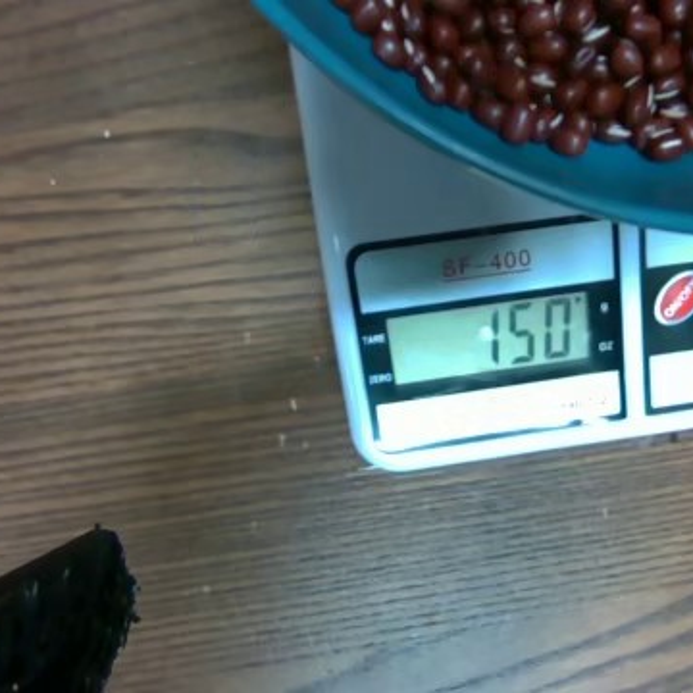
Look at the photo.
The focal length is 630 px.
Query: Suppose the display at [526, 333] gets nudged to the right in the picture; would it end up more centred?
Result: no
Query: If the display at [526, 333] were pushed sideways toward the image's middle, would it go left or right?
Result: left
